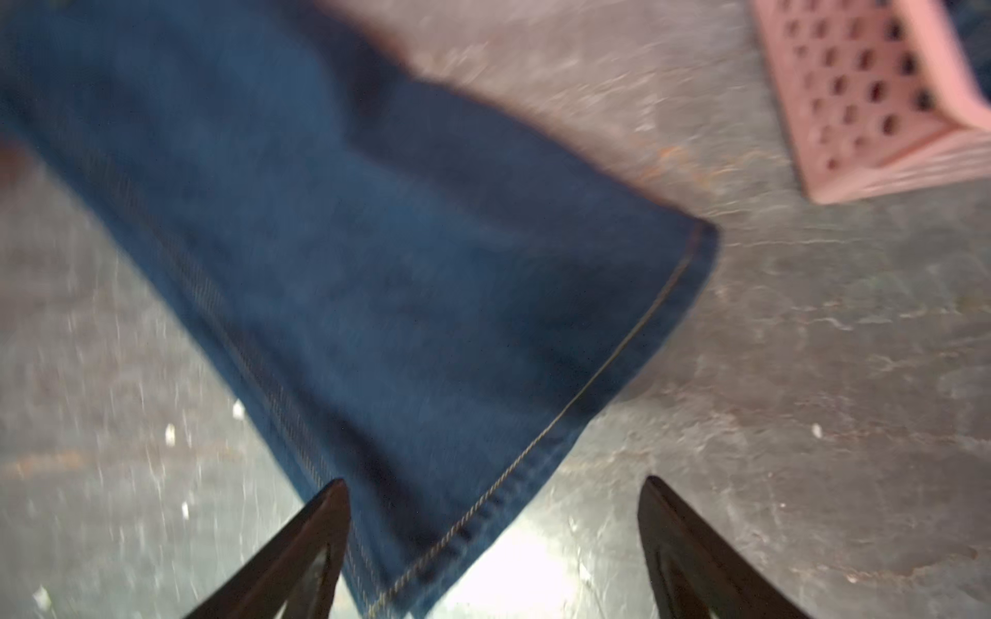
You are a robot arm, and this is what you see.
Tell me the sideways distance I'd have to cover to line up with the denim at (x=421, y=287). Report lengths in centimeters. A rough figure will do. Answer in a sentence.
Taken left-right from the claw, the denim at (x=421, y=287) is located 4 cm to the left.
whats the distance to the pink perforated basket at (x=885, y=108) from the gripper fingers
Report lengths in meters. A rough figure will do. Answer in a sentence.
From the end effector fingertips to the pink perforated basket at (x=885, y=108) it is 0.22 m.
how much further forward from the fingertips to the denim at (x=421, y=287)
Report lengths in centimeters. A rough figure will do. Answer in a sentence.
The denim at (x=421, y=287) lies ahead of the gripper tips, along the gripper axis, by 12 cm.
